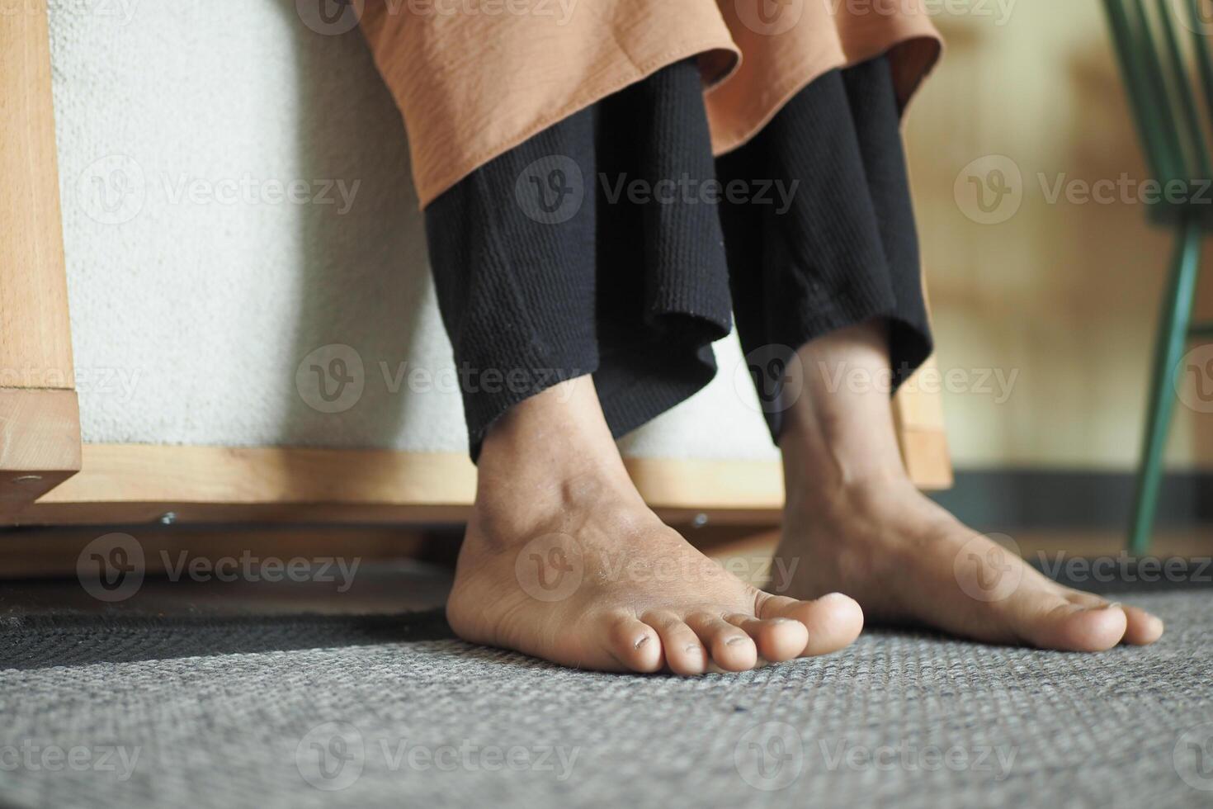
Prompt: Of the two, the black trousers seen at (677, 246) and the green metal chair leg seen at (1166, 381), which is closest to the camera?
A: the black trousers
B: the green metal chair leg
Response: A: the black trousers

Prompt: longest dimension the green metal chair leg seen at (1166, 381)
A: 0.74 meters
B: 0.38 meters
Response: B: 0.38 meters

